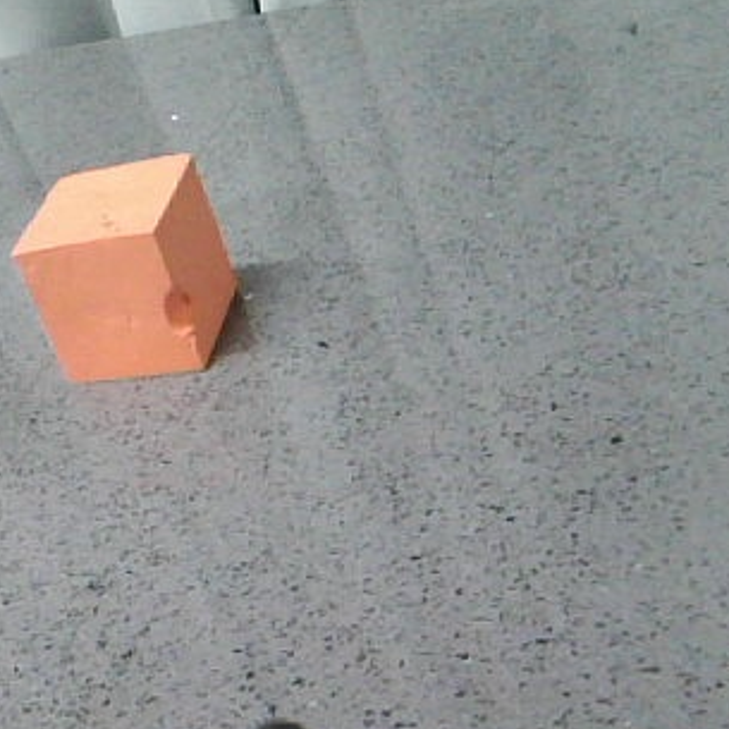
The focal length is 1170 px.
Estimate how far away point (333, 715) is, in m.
0.312
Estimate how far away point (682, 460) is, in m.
0.345
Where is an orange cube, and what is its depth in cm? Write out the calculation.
Pixel: (123, 261)
Endpoints: (92, 170), (160, 374)
Size in pixels = sqrt((160 - 92)**2 + (374 - 170)**2) = 215 px
Real size ~ 8.5 cm
Distance = focal length * real size / size in pixels = 1170 * 8.5 / 215 = 46.3 cm
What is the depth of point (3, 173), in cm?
66.3
